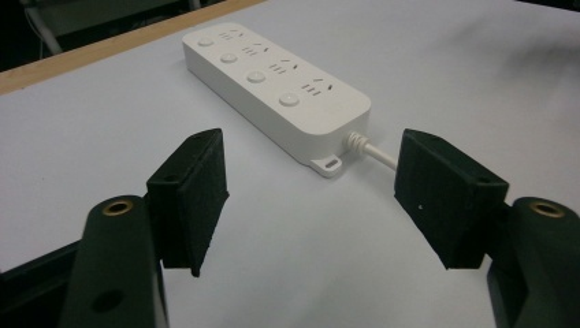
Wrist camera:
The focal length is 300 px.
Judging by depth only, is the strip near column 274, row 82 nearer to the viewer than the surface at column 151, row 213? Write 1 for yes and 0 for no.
0
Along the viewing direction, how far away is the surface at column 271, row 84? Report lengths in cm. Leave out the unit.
24
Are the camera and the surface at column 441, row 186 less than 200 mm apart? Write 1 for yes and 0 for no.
1
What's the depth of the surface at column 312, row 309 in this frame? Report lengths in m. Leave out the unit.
0.15
